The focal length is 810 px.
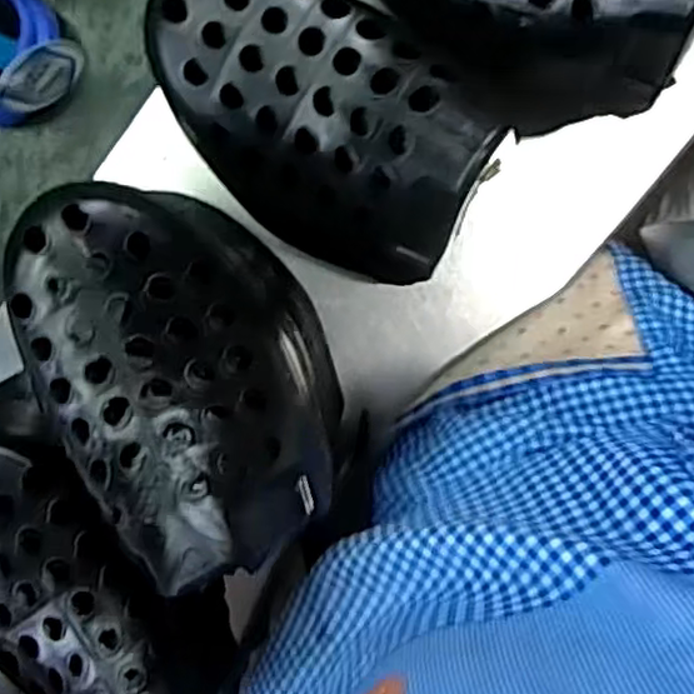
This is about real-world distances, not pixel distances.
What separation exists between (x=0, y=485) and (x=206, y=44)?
7.32 inches

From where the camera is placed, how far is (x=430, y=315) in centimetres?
44.1

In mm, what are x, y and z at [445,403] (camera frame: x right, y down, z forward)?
(48, 28, 410)

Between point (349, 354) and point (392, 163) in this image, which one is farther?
point (349, 354)

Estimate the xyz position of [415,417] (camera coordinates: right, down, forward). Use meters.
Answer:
(0.034, 0.036, 0.421)

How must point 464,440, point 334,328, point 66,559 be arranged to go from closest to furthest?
point 66,559 < point 464,440 < point 334,328

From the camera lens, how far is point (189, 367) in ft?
0.903

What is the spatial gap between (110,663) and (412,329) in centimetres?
22.9

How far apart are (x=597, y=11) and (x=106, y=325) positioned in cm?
19.6

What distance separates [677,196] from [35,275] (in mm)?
424

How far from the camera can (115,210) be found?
27.4 centimetres

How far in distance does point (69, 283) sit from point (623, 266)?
11.95 inches

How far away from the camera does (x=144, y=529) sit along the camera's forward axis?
259 mm

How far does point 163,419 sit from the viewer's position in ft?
0.876

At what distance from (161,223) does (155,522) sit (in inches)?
4.03

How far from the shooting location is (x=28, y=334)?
10.56 inches

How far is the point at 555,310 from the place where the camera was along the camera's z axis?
43.4 cm

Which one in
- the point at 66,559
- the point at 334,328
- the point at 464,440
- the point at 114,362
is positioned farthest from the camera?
the point at 334,328

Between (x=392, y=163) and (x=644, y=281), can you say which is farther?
(x=644, y=281)

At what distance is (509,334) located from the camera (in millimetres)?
431

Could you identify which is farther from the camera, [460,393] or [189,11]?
[460,393]

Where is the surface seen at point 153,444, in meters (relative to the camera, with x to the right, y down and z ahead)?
(-0.064, 0.032, 0.263)

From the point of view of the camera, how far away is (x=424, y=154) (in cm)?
29.2
